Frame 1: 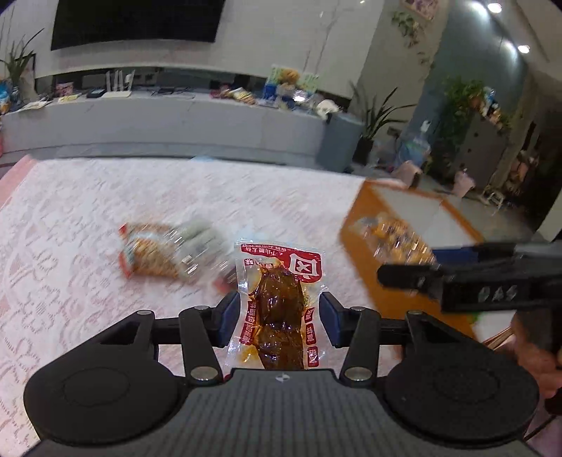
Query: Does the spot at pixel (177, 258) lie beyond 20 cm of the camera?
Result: yes
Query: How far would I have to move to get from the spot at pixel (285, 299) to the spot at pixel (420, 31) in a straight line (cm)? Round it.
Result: 260 cm
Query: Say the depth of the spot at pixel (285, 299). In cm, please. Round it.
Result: 15 cm
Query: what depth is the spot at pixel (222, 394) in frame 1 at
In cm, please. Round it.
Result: 5 cm
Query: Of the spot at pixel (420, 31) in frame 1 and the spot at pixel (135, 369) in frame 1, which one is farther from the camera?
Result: the spot at pixel (420, 31) in frame 1
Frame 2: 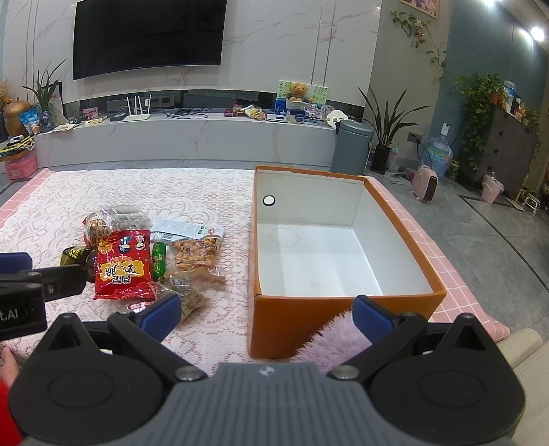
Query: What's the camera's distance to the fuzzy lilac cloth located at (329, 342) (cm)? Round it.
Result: 17 cm
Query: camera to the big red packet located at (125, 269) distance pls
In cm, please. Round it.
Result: 31 cm
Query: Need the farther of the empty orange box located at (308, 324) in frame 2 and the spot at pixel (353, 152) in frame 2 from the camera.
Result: the spot at pixel (353, 152) in frame 2
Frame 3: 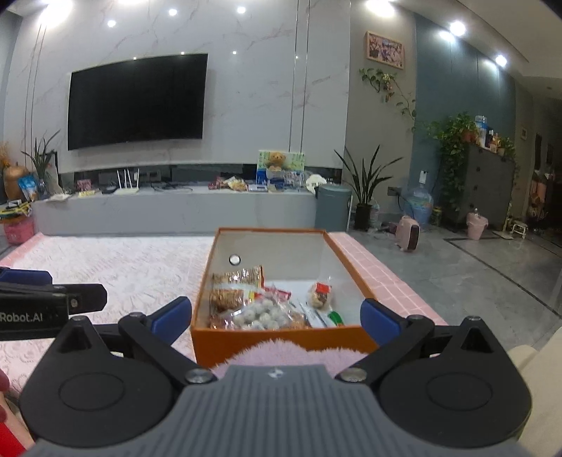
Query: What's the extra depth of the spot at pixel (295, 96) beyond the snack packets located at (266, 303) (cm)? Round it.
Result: 153 cm
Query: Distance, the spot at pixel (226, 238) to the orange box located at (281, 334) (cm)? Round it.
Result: 29 cm
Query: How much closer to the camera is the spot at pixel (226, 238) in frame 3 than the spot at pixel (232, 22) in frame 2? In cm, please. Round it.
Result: 97 cm
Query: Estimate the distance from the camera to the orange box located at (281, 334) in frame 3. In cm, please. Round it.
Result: 25 cm
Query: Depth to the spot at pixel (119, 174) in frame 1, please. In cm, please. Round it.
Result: 44 cm
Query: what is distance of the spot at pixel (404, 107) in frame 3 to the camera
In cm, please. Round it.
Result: 203 cm
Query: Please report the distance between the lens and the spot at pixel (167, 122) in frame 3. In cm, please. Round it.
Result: 170 cm
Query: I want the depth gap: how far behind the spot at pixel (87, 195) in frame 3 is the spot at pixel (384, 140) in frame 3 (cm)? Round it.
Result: 46 cm
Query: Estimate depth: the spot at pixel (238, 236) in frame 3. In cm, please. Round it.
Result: 51 cm
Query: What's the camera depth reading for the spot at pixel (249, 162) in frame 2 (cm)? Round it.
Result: 188 cm
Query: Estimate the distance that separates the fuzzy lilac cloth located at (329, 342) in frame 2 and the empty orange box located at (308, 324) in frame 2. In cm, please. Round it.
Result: 7 cm
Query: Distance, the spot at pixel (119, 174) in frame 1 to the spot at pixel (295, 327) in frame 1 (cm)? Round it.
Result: 48 cm
